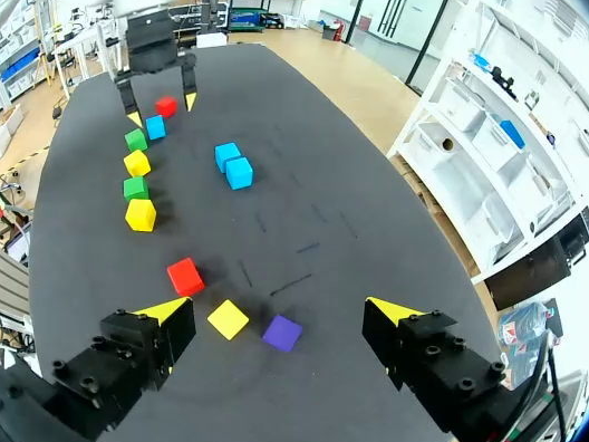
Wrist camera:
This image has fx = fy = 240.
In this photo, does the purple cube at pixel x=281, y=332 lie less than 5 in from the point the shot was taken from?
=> No
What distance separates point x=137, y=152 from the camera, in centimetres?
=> 29.0 cm.
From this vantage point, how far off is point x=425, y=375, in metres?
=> 0.052 m, roughly.
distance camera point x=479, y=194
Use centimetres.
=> Point x=479, y=194 sits about 140.1 cm away.
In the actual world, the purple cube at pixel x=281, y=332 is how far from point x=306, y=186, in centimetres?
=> Estimated: 21.8 cm.
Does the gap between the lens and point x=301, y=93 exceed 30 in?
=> No
